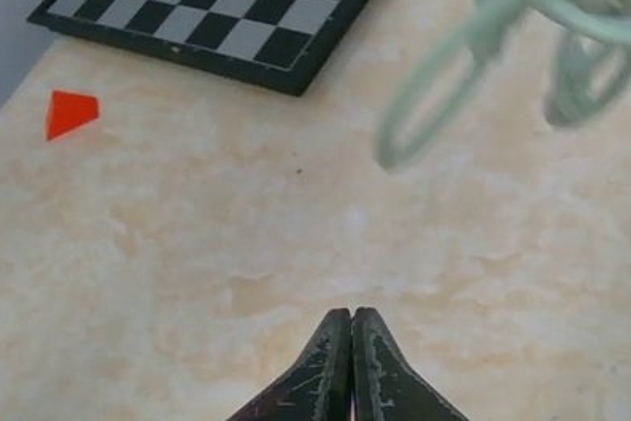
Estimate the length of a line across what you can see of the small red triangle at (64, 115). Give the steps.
True span: about 4.2 cm
Endpoints: (46, 115), (97, 115)
Span in the image = 97 - 46 = 51 px
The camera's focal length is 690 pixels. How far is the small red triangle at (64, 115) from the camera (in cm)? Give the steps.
Depth = focal length * true span / span in the image = 690 * 4.2 / 51 = 56.8 cm
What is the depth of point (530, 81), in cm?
44.9
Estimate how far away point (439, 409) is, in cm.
9.2
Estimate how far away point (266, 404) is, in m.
0.092
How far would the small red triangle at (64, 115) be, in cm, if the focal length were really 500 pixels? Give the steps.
Depth = focal length * true span / span in the image = 500 * 4.2 / 51 = 41.2 cm
